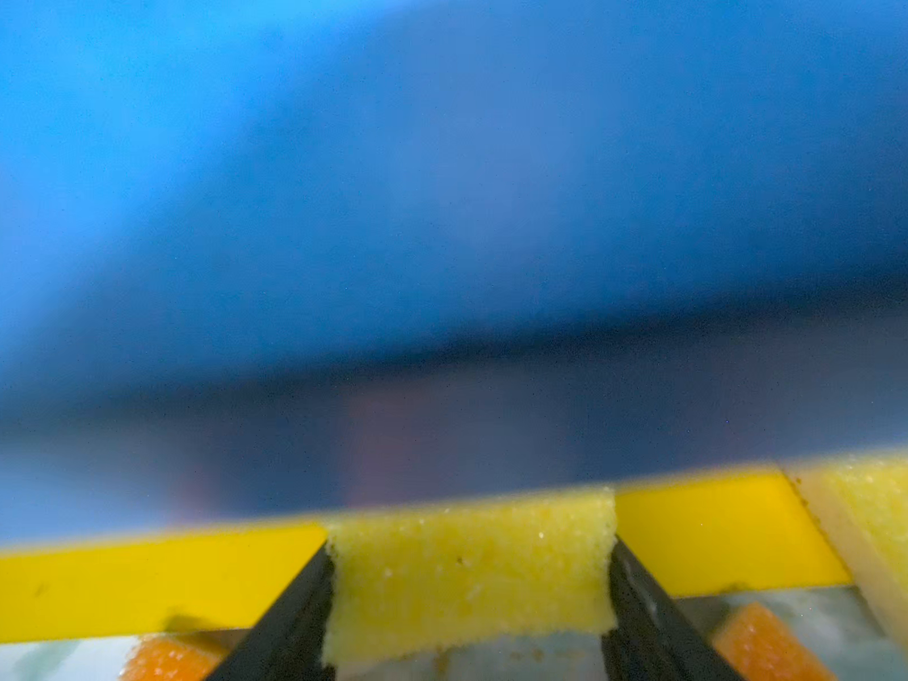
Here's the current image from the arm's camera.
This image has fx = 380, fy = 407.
Is the yellow sponge at (899, 509) further left than the gripper is? True or false?
False.
What is the remaining forward travel for the fingers to reach the yellow sponge at (899, 509)? [cm] Digits only.
0.9
How much higher or lower than the tool line is the yellow sponge at (899, 509), as seen by the wrist camera? [cm]
up by 0.4
